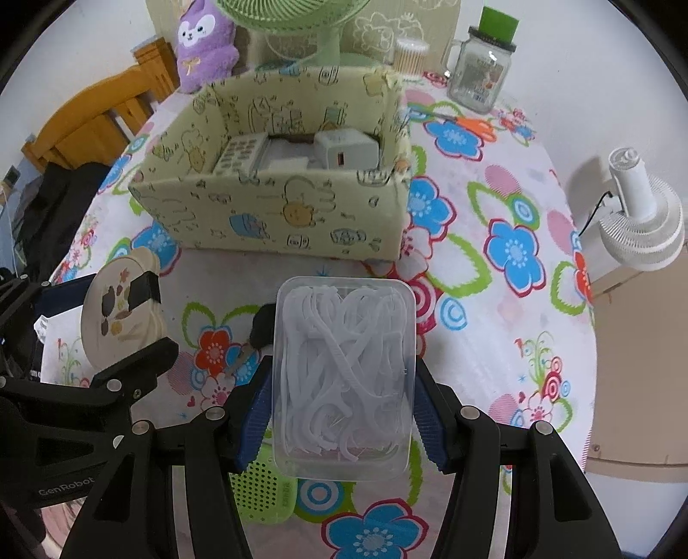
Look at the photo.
- measured depth of pixel column 367, row 121: 225 millimetres
- closer one (pixel column 442, row 175, pixel column 232, row 329): pixel column 232, row 329
- pixel column 565, row 290 observed depth: 211 millimetres
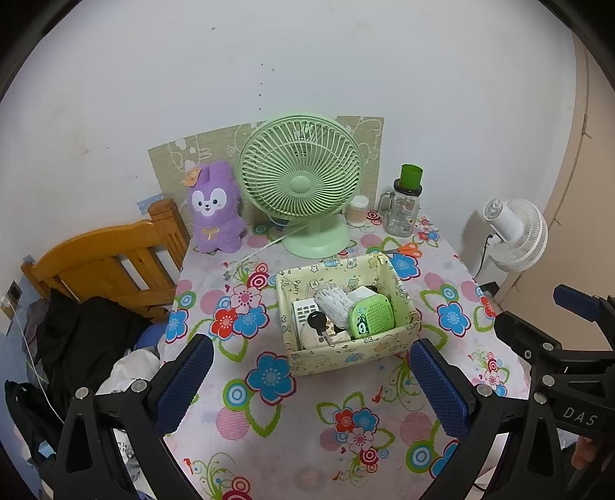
- measured depth of pixel column 332, row 364: 336 millimetres
- closer one (pixel column 292, row 155, pixel column 120, row 371): pixel column 292, row 155
- pixel column 461, row 115 observed depth: 484 millimetres
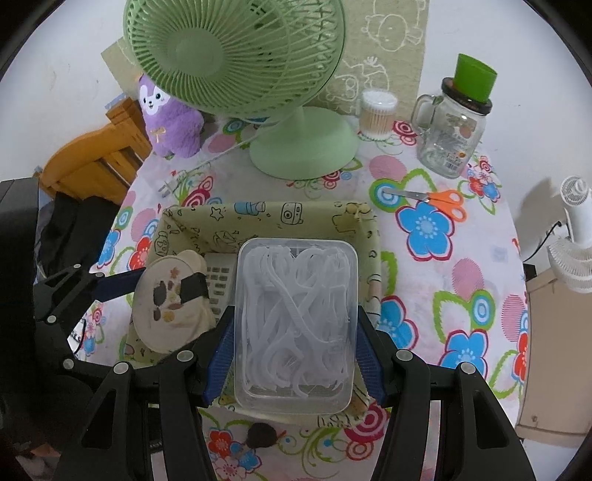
- measured depth of pixel column 423, row 177: 284 millimetres
- closer one (pixel column 220, row 245, pixel column 301, row 228): pixel column 301, row 228
- pixel column 191, row 273 observed depth: 148 millimetres
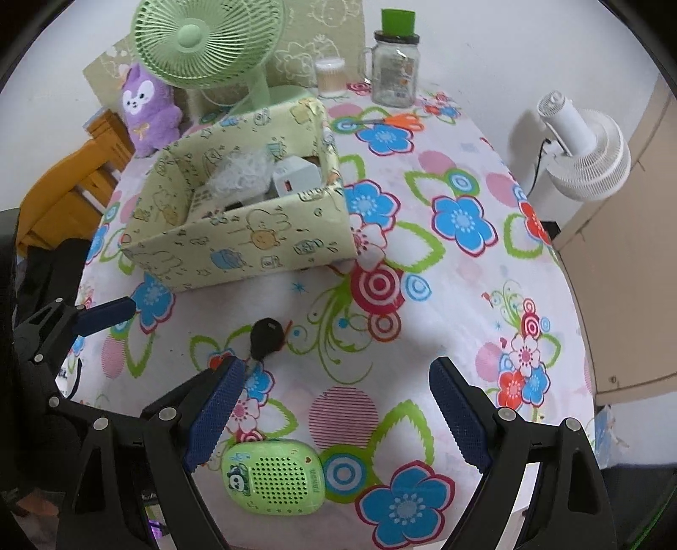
- measured depth of pixel column 411, row 325: 223 millimetres
- closer one (pixel column 487, row 94, pixel column 518, row 333): pixel column 518, row 333
- pixel column 378, row 464 observed depth: 179 millimetres
